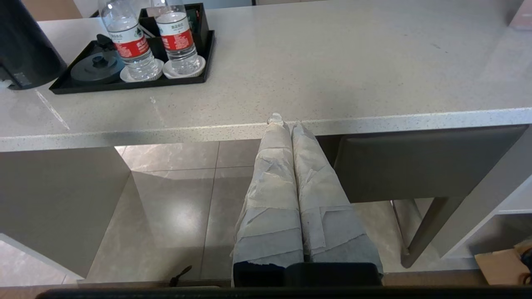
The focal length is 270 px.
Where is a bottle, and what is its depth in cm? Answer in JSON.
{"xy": [119, 15], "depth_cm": 50.5}
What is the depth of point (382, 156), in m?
0.589
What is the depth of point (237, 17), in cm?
76.9
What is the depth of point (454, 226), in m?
1.011
